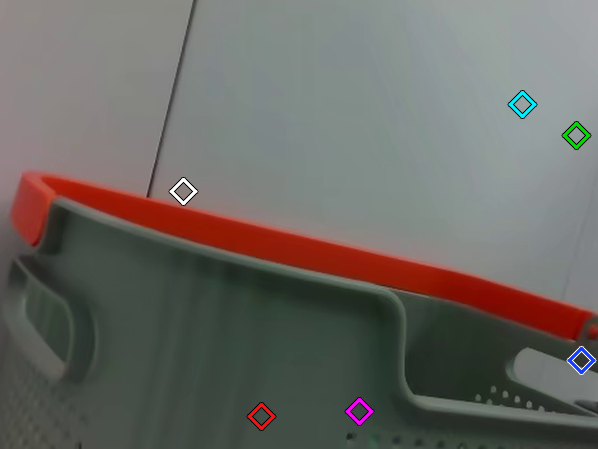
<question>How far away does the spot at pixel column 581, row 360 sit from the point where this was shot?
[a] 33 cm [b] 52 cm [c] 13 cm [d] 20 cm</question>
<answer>[b] 52 cm</answer>
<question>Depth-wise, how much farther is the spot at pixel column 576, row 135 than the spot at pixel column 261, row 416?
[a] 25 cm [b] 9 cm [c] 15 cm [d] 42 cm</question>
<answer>[d] 42 cm</answer>
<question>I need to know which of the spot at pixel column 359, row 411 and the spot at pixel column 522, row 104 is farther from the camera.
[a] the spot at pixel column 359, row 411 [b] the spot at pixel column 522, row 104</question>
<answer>[b] the spot at pixel column 522, row 104</answer>
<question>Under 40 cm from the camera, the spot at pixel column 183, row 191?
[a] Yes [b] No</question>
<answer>[b] No</answer>
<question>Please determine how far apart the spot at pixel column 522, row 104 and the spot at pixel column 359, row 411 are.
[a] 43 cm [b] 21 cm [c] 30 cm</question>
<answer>[a] 43 cm</answer>
